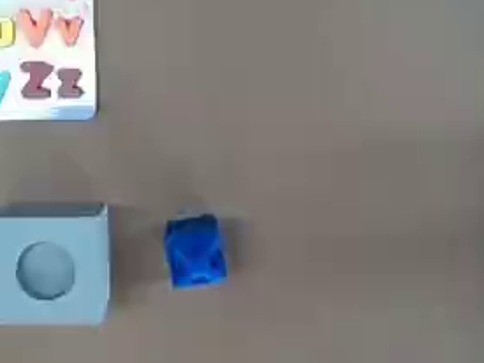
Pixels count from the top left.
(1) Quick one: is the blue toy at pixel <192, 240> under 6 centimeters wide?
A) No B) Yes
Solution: B
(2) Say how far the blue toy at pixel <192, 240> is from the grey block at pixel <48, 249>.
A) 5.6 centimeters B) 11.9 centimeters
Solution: B
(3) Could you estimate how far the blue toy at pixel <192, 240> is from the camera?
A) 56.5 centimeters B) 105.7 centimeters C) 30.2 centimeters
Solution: A
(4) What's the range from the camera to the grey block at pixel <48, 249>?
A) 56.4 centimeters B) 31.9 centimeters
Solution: A
